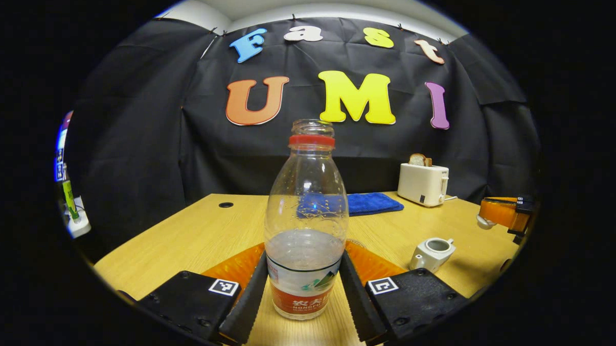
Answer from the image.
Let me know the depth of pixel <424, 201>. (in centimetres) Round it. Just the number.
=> 45
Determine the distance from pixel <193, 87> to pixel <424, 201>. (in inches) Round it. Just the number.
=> 45
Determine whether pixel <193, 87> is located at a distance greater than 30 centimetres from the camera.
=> Yes
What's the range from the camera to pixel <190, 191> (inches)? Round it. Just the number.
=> 24
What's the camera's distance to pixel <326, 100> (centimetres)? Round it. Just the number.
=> 60
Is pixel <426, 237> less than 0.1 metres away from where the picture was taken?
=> No
